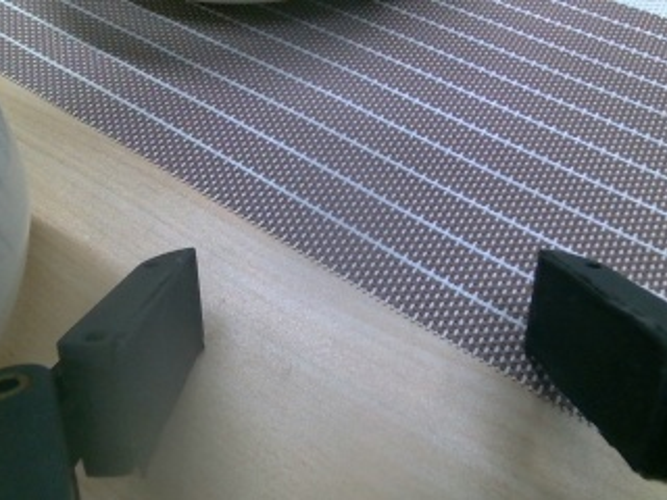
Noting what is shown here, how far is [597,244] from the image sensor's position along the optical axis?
0.388 ft

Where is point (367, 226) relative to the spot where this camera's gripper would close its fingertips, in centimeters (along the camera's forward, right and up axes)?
(0.7, 0.2, 1.2)

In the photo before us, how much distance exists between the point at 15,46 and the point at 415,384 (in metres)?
0.171

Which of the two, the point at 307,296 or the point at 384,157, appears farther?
the point at 384,157

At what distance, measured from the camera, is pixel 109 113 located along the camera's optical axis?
0.452ft

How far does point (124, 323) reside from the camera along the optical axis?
6.4 centimetres

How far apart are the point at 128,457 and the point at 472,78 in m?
0.142

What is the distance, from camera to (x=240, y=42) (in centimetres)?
15.5

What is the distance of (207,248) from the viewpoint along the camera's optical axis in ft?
0.379

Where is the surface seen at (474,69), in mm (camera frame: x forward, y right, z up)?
(150, 47, 60)

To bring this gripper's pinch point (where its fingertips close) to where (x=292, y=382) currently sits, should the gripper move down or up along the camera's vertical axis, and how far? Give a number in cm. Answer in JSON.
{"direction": "down", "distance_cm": 2.3}

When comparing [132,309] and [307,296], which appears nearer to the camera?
[132,309]

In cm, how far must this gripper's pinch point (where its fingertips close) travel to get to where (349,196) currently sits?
2.4

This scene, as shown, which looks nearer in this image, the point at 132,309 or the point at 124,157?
the point at 132,309

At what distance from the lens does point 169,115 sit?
0.138 meters

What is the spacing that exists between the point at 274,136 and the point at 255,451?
0.086 meters

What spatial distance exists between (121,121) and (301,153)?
0.057m

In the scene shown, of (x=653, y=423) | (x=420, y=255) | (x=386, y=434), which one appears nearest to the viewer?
(x=653, y=423)

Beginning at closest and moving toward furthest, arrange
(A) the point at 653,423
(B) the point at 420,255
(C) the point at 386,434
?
(A) the point at 653,423
(C) the point at 386,434
(B) the point at 420,255

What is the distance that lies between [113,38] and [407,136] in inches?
4.28

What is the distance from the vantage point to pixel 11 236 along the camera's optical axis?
75 mm

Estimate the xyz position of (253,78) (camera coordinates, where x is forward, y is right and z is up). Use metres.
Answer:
(0.146, -0.026, 0.056)

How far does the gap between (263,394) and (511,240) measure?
2.87 inches

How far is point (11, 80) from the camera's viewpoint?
14.5cm

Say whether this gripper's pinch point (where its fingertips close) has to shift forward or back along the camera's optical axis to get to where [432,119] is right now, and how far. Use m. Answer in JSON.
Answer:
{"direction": "forward", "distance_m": 0.026}

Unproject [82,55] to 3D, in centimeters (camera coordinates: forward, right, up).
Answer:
(15.1, -8.5, 6.6)

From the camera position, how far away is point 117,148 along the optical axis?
13.1 centimetres
